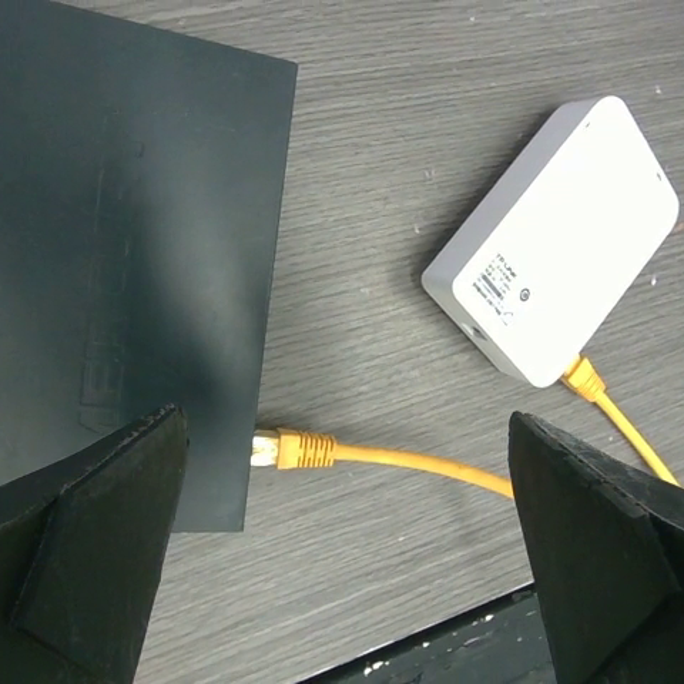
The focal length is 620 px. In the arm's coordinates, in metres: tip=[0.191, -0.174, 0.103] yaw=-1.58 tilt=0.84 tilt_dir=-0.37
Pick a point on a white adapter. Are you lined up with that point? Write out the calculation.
White adapter: at (539, 264)
Spot straight below the gripper: (263, 370)
Offset right in the picture ≈ 0.100 m
Offset up in the picture ≈ 0.040 m
Picture right, in the arm's axes = (cos(yaw), sin(yaw)) = (cos(-1.58), sin(-1.58)) = (-0.009, -1.000)
Picture up, in the arm's axes = (-sin(yaw), cos(yaw)) = (1.000, -0.009)
Move = offset right × picture right + offset up × picture up = 0.100 × (-0.009, -1.000) + 0.040 × (1.000, -0.009) = (0.039, -0.100) m
New position = tip + move = (0.191, -0.174) + (0.039, -0.100) = (0.230, -0.274) m
Length of the move = √(0.039² + (-0.100)²) = 0.107 m
Lined up (within 0.02 m)? 0.107 ≥ 0.02, so no
